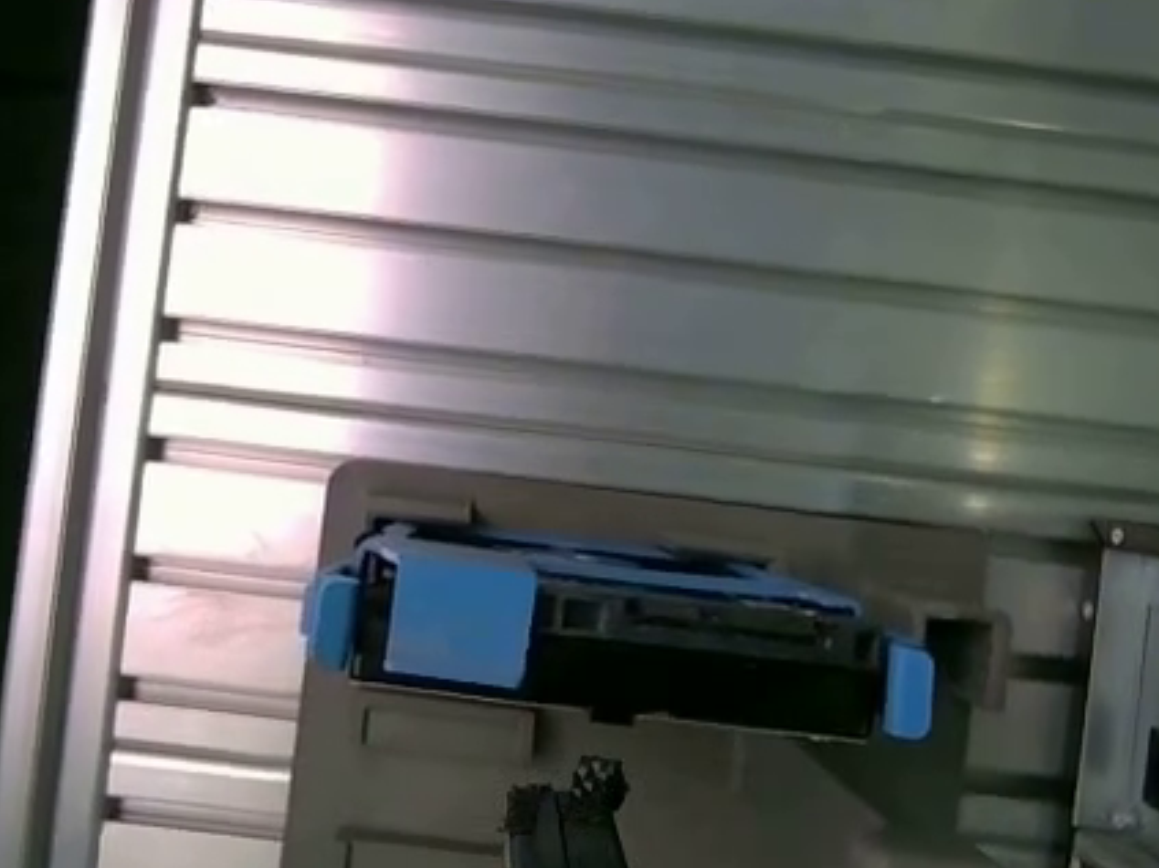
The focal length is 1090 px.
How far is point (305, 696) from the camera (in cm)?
34.8
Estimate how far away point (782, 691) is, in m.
0.204
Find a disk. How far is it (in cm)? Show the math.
Location: (615, 628)
Opposite edges: (309, 597), (930, 667)
Size in the image = √((930 - 309)² + (667 - 597)²) = 625 px
Physical size ≈ 11.3 cm
Distance = focal length × physical size / size in the image = 1090 × 11.3 / 625 = 19.7 cm
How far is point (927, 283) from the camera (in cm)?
36.3
